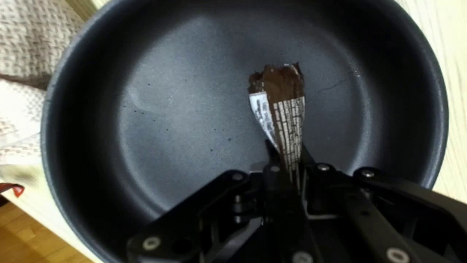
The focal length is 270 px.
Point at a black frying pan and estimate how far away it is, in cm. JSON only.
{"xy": [150, 125], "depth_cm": 23.2}
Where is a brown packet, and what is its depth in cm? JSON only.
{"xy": [276, 91], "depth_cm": 13.2}
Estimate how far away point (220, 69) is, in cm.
21.7
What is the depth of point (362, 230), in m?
0.08
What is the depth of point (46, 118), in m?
0.17
